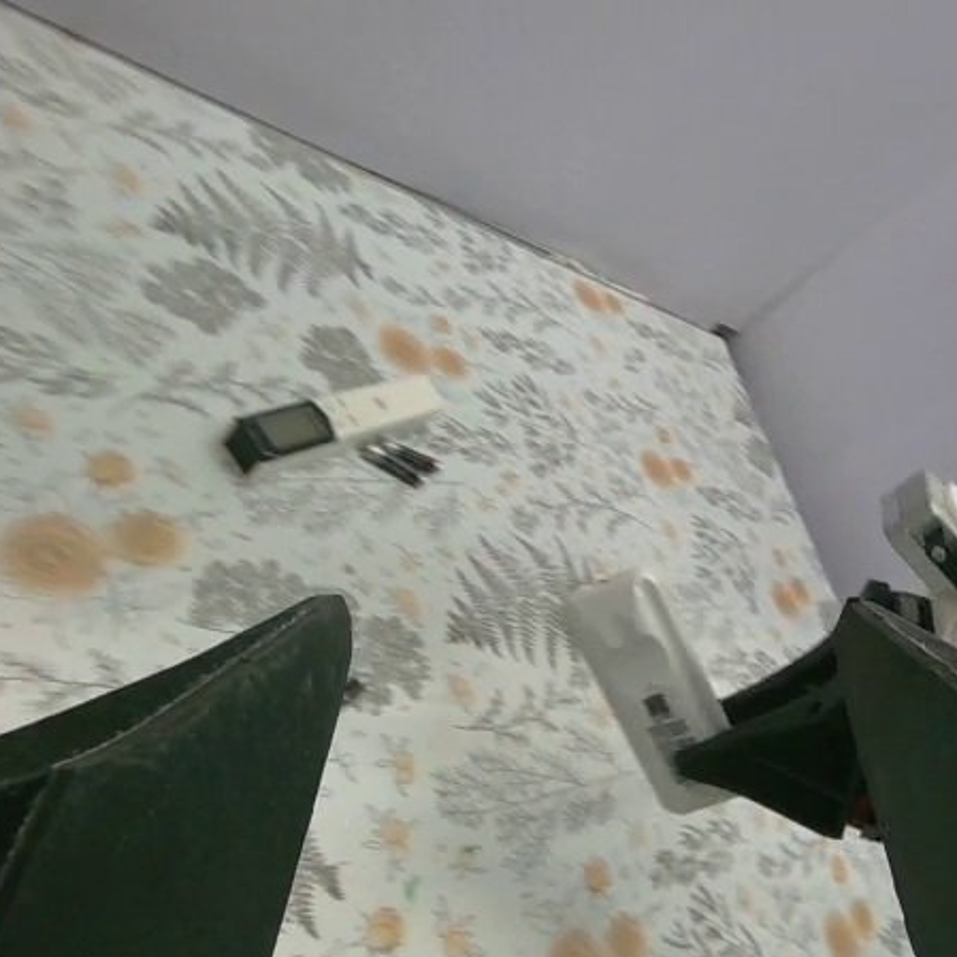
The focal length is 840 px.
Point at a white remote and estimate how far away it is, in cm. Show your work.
Location: (621, 623)
Edge pixels: (600, 582), (716, 803)
Span in the image = √((716 - 600)² + (803 - 582)²) = 250 px
Physical span ≈ 12.2 cm
Depth = focal length × physical span / span in the image = 840 × 12.2 / 250 = 41.0 cm
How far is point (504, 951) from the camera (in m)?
0.413
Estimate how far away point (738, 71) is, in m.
0.736
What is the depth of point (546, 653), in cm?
54.1
